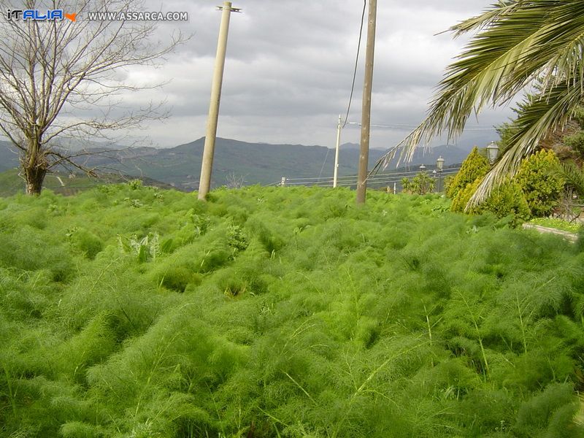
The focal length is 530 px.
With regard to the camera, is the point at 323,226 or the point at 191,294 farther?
the point at 323,226

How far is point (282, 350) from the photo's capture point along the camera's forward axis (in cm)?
325

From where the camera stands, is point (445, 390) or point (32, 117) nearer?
point (445, 390)

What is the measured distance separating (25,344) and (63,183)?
31.5 feet

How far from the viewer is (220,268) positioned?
586cm

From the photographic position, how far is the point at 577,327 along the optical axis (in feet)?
14.5

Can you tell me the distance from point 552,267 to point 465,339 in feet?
6.56

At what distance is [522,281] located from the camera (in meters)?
5.04

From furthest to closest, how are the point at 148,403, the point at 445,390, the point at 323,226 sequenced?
the point at 323,226 > the point at 445,390 > the point at 148,403

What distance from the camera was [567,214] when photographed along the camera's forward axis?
13.8m

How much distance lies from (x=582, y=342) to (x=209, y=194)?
8442mm

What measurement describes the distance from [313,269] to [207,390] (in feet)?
8.87

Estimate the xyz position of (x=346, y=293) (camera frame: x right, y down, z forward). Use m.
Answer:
(0.48, 0.65, 4.69)

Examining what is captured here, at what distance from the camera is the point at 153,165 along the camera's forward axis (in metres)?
12.8

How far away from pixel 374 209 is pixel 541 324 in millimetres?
7469

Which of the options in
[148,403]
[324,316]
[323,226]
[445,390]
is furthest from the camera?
[323,226]

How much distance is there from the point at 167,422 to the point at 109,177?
10.9m

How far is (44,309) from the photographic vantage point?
4.05 m

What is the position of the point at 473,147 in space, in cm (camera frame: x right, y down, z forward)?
(526, -207, 1549)

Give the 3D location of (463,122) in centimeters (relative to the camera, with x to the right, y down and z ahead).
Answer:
(183, -103, 568)

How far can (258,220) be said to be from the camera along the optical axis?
742cm

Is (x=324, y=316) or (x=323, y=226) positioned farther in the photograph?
(x=323, y=226)

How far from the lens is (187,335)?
332 centimetres
